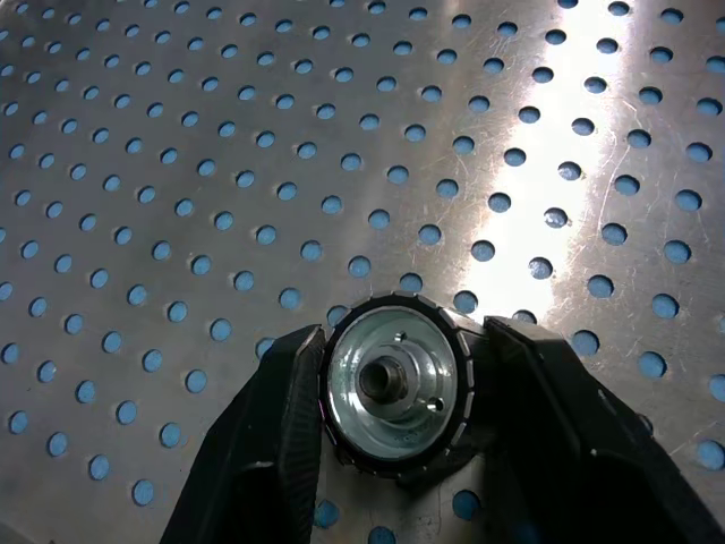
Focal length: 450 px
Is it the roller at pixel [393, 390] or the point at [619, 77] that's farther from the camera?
the point at [619, 77]

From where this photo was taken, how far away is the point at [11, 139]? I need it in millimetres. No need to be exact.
164 mm

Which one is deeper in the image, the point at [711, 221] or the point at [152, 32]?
the point at [152, 32]

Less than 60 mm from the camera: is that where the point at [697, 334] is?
no

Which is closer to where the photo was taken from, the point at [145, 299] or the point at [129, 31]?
the point at [145, 299]

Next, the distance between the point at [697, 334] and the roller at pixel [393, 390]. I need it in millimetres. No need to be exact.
74 mm

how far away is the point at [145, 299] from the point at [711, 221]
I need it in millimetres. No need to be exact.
157 mm

